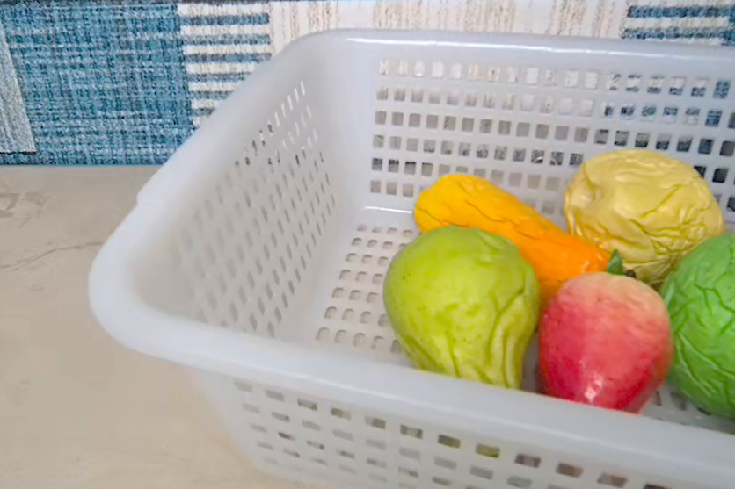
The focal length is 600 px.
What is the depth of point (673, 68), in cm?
31.7
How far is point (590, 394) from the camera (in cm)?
21.2
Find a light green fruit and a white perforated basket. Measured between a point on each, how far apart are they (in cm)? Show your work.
Light green fruit: at (461, 293), depth ≈ 23.4 cm
White perforated basket: at (214, 257), depth ≈ 23.4 cm
Offset in the image plane ≈ 9.8 cm
Depth offset = 23.4 − 23.4 = 0.0 cm
Total distance = √(offset in the image plane² + depth offset²) = √(9.8² + 0.0²) = 9.8 cm
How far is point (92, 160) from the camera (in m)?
0.515
